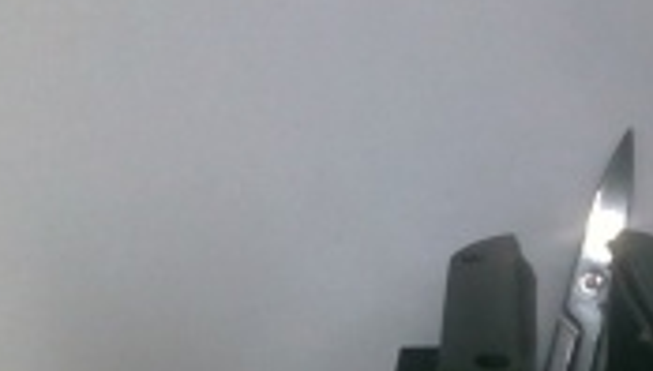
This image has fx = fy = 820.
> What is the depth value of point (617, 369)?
3.3in
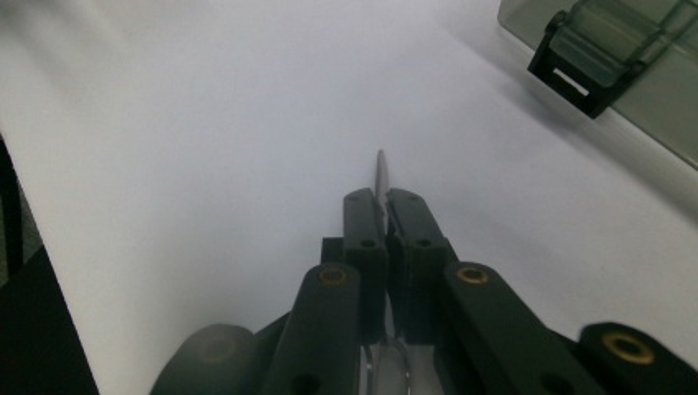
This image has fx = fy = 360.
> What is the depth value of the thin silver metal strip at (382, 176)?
4.9in
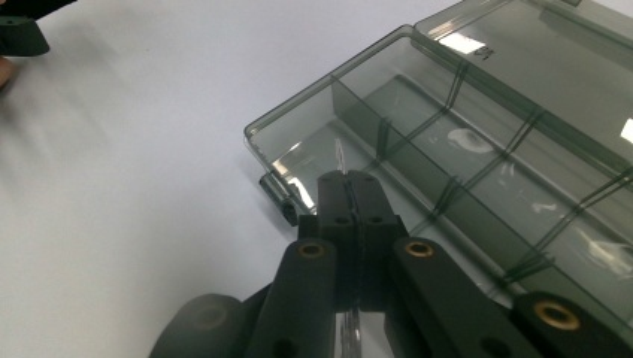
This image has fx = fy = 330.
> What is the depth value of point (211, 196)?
8.4in
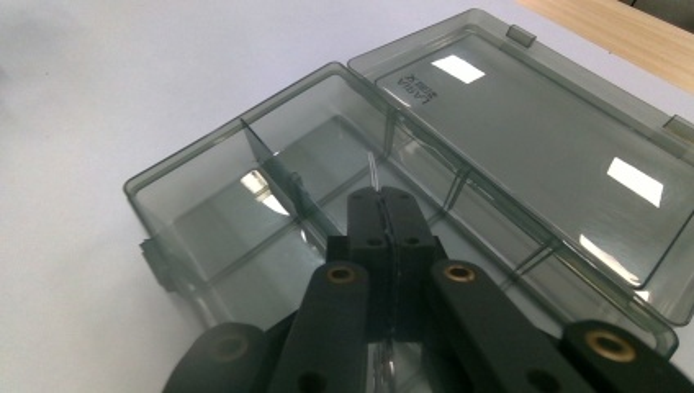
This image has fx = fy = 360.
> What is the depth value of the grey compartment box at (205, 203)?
8.1in
